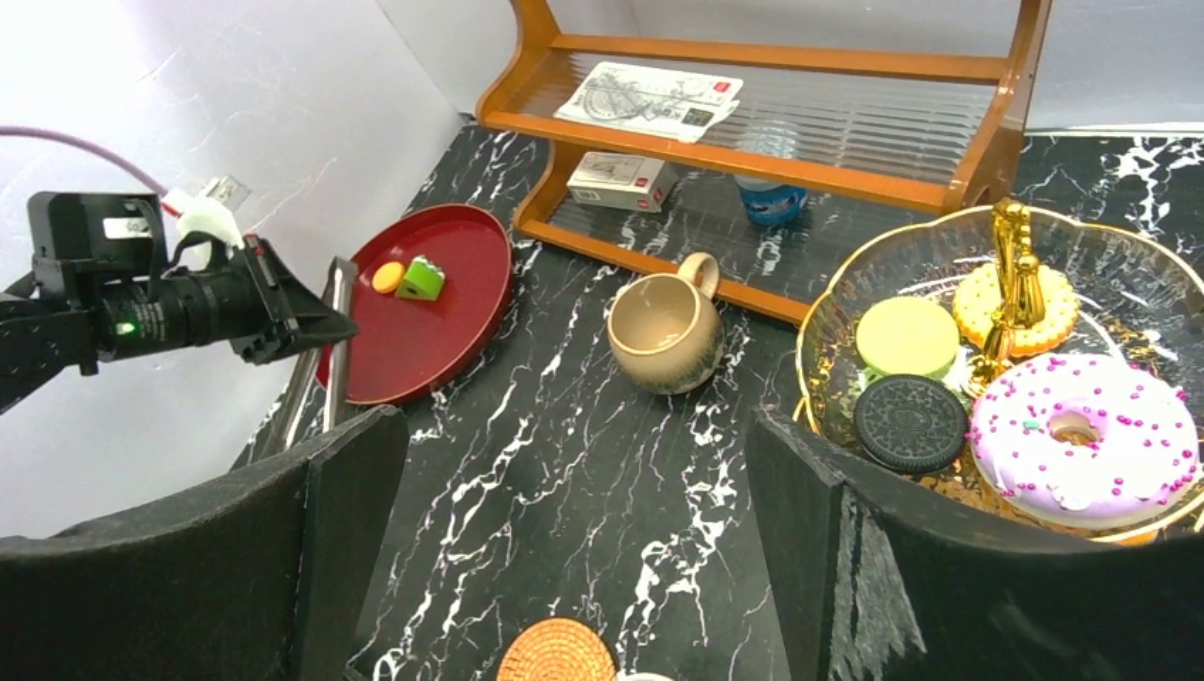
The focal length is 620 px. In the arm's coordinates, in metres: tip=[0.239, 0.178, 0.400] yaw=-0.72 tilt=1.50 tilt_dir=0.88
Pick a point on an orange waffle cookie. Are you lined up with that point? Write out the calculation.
Orange waffle cookie: pixel (976, 298)
Going straight down, the gripper lands at: (800, 654)
Error right in the picture ≈ 0.133 m
Error up in the picture ≈ 0.106 m
Picture right, in the arm's axes = (cos(yaw), sin(yaw)) = (cos(-0.72), sin(-0.72)) = (0.752, -0.659)
Picture up, in the arm's axes = (-sin(yaw), cos(yaw)) = (0.659, 0.752)
Move = error right * picture right + error up * picture up = 0.133 * (0.752, -0.659) + 0.106 * (0.659, 0.752) = (0.170, -0.008) m
New position = tip + move = (0.239, 0.178) + (0.170, -0.008) = (0.409, 0.170) m
Length of the move = sqrt(0.170^2 + (-0.008)^2) = 0.170 m
Lined up (within 0.02 m)? 0.170 >= 0.02, so no
